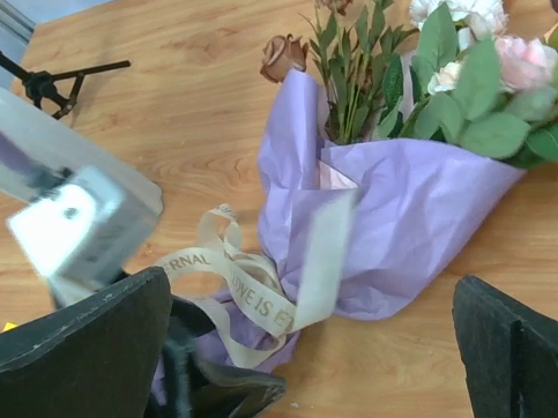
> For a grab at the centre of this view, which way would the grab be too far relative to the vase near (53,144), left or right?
right
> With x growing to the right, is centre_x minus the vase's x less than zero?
no
